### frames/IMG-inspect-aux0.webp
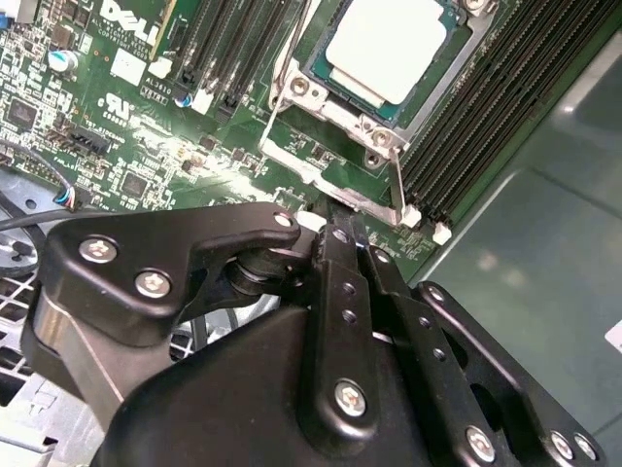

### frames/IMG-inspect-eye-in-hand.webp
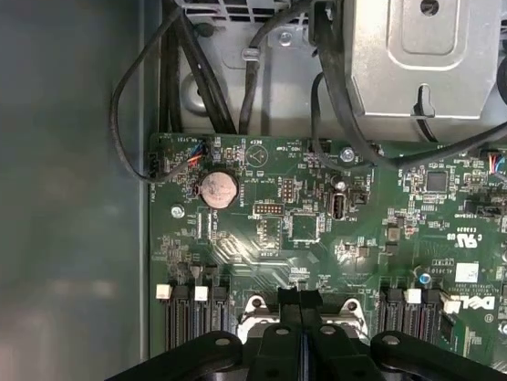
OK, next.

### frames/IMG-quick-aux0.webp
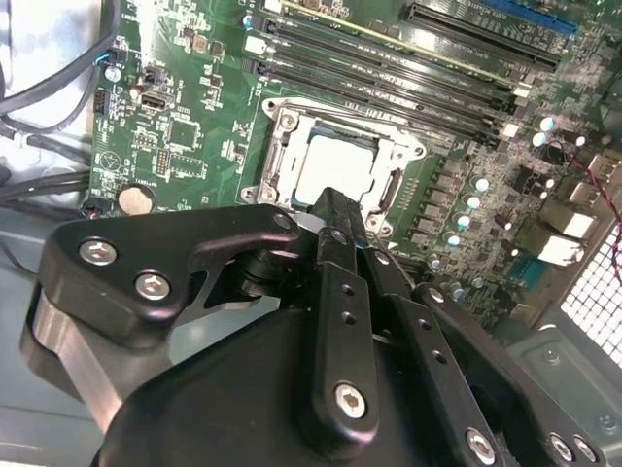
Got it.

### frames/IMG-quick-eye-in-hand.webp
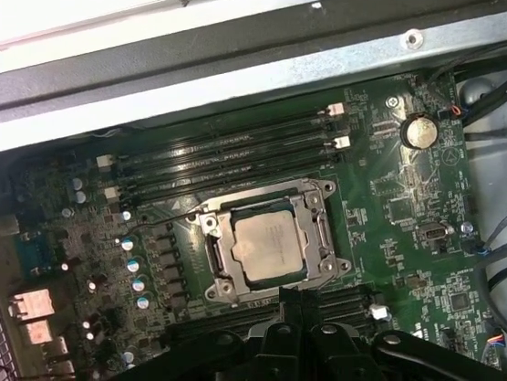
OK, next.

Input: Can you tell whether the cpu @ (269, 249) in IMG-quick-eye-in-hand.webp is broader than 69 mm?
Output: No.
